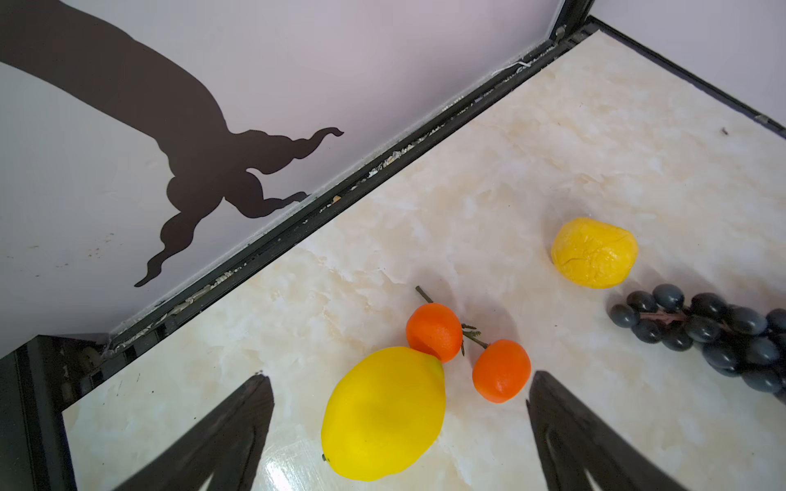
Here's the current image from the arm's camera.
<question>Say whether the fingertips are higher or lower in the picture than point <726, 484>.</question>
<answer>Higher</answer>
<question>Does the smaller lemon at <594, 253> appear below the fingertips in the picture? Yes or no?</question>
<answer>No</answer>
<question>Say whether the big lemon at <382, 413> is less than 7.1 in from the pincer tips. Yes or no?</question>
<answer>Yes</answer>
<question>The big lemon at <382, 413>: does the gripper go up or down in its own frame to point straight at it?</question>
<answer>Down</answer>
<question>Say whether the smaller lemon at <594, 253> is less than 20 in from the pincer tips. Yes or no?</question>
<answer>Yes</answer>
